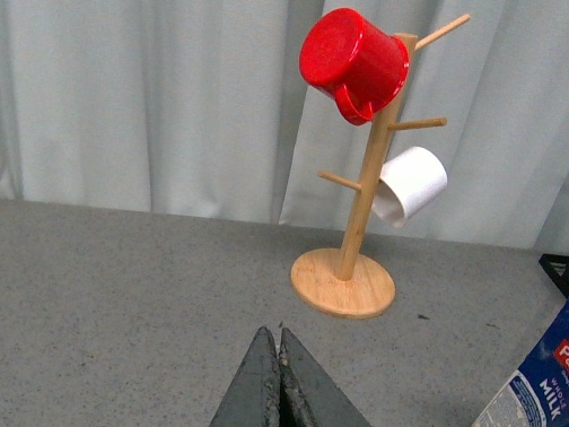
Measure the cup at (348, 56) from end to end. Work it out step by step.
Real size ≈ 9.3 cm
Edges: (315, 24), (392, 99)
Size in pixels = sqrt((392 - 315)^2 + (99 - 24)^2) = 107 px
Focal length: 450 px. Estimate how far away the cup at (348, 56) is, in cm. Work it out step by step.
Depth = focal length * real size / size in pixels = 450 * 9.3 / 107 = 39.1 cm
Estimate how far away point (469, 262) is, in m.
0.637
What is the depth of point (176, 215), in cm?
69.0
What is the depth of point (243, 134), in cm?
61.1
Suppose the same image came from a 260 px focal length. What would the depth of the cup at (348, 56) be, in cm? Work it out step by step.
Depth = focal length * real size / size in pixels = 260 * 9.3 / 107 = 22.6 cm
